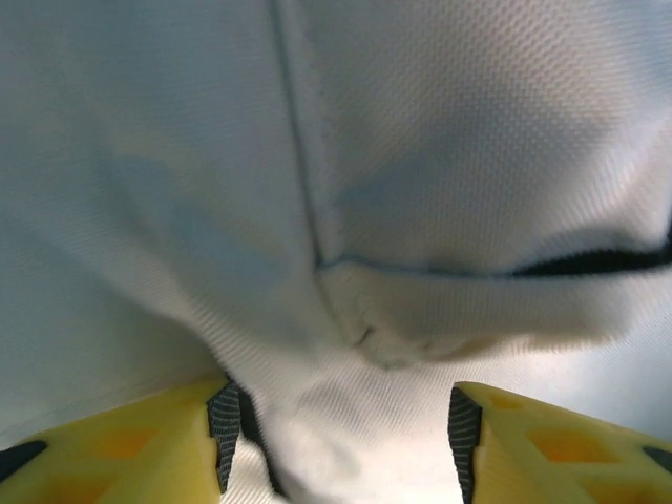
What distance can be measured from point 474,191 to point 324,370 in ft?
0.173

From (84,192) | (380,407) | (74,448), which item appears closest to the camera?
(74,448)

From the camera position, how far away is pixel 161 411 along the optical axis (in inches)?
2.92

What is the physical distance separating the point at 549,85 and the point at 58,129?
93 mm

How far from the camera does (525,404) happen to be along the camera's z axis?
7.6 cm

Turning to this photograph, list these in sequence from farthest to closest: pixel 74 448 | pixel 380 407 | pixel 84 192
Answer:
pixel 380 407 > pixel 84 192 > pixel 74 448

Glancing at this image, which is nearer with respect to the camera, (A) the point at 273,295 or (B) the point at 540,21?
(B) the point at 540,21

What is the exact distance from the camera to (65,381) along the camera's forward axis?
97mm

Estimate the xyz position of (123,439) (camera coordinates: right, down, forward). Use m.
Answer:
(-0.036, 0.032, 0.069)

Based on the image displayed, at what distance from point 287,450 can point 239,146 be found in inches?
3.12

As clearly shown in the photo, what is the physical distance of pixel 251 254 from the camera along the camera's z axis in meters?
0.085

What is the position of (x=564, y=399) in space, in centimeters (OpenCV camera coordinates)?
(7.3, 4.8, 13.0)

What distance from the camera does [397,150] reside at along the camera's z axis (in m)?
0.078

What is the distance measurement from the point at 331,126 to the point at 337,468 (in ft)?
0.305

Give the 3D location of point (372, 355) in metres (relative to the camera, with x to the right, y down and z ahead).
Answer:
(0.009, 0.025, 0.098)

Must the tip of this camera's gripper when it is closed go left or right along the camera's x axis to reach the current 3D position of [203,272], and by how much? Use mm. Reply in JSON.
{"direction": "left", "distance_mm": 29}

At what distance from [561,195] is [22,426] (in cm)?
13.2

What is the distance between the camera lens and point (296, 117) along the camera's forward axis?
7.8 cm

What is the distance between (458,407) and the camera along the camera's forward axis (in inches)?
3.39

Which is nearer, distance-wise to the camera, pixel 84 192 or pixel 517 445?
pixel 517 445

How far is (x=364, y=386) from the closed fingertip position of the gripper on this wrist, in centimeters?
1.1

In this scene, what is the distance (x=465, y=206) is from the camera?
0.080 meters

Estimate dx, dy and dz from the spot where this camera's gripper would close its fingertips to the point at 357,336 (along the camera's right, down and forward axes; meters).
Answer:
(0.004, -0.014, 0.002)

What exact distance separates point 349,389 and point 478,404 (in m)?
0.035

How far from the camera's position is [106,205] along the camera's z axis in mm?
84

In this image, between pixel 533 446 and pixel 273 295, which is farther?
pixel 273 295

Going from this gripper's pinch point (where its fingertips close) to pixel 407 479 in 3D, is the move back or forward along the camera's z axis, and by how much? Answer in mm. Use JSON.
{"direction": "forward", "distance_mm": 31}
